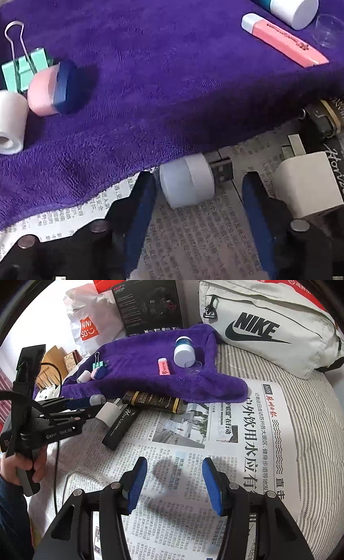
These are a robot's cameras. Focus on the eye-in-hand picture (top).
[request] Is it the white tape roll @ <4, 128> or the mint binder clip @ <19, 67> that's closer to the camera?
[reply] The white tape roll.
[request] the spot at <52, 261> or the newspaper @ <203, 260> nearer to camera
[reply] The spot at <52, 261>.
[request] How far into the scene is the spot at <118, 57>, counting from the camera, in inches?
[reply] About 6.9 inches.
